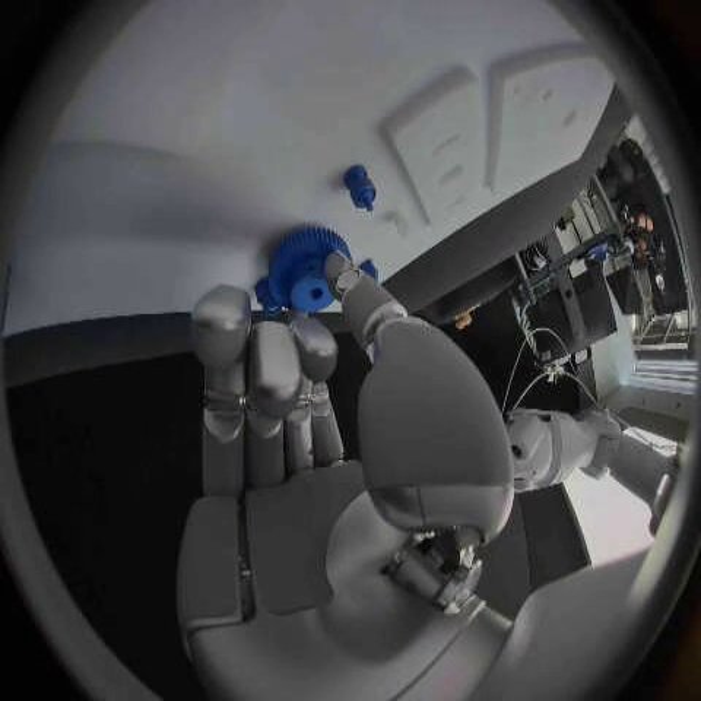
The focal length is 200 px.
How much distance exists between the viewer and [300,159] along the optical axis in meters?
0.073

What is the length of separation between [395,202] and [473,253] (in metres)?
0.281

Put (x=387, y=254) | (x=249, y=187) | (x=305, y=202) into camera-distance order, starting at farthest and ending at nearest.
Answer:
(x=387, y=254), (x=305, y=202), (x=249, y=187)

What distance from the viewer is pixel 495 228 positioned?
0.225 m

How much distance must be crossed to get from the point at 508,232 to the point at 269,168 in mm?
391

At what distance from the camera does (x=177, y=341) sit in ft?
0.523

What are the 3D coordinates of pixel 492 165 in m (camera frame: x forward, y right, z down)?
(0.097, 0.111, -0.111)

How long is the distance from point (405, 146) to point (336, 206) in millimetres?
50

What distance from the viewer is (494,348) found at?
222.9 cm

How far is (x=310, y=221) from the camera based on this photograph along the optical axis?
11.2cm

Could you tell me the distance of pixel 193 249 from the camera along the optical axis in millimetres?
85

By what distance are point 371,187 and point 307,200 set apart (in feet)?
0.117

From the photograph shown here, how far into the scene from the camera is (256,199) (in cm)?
8.2

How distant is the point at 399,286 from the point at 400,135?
0.266 meters

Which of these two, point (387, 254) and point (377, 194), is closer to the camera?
point (377, 194)

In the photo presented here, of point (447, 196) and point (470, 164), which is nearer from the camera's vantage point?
point (470, 164)

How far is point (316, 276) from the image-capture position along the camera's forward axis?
11.6cm

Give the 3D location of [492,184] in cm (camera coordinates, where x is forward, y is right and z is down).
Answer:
(11.9, 12.9, -11.6)

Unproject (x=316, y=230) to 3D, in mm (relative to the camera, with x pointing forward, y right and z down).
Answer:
(114, -18, -61)

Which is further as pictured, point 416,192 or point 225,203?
point 416,192

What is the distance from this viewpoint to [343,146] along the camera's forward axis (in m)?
0.074

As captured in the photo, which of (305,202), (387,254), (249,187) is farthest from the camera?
(387,254)

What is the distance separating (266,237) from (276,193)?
1.12 inches
